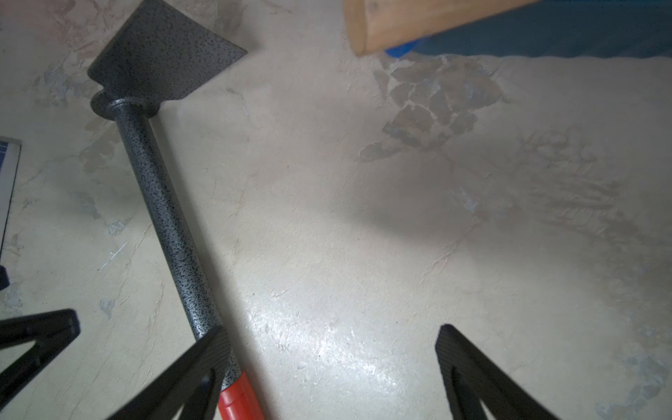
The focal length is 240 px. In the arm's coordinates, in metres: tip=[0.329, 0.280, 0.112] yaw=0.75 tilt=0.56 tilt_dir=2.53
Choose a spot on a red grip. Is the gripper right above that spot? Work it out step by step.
Red grip: pixel (239, 404)
Going straight down, the gripper lands at: (348, 285)
Offset right in the picture ≈ -0.083 m
Offset up in the picture ≈ -0.085 m
Picture right, in the arm's axes = (cos(yaw), sin(yaw)) = (cos(0.75), sin(0.75)) = (0.732, 0.682)
Picture up, in the arm's axes = (-sin(yaw), cos(yaw)) = (-0.682, 0.732)
Move = offset right × picture right + offset up × picture up = -0.083 × (0.732, 0.682) + (-0.085) × (-0.682, 0.732) = (-0.003, -0.119) m
New position = tip + move = (0.329, 0.280) + (-0.003, -0.119) = (0.326, 0.161) m
Distance to move = √((-0.003)² + (-0.119)²) = 0.119 m
Lined up (within 0.02 m)? 0.119 ≥ 0.02, so no
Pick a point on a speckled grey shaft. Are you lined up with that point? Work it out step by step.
Speckled grey shaft: pixel (173, 233)
Going straight down, the gripper lands at: (348, 285)
Offset right in the picture ≈ -0.141 m
Offset up in the picture ≈ 0.037 m
Picture right, in the arm's axes = (cos(yaw), sin(yaw)) = (cos(0.75), sin(0.75)) = (0.732, 0.682)
Picture up, in the arm's axes = (-sin(yaw), cos(yaw)) = (-0.682, 0.732)
Move = offset right × picture right + offset up × picture up = -0.141 × (0.732, 0.682) + 0.037 × (-0.682, 0.732) = (-0.128, -0.069) m
New position = tip + move = (0.329, 0.280) + (-0.128, -0.069) = (0.201, 0.211) m
Distance to move = √((-0.128)² + (-0.069)²) = 0.145 m
Lined up (within 0.02 m)? 0.145 ≥ 0.02, so no
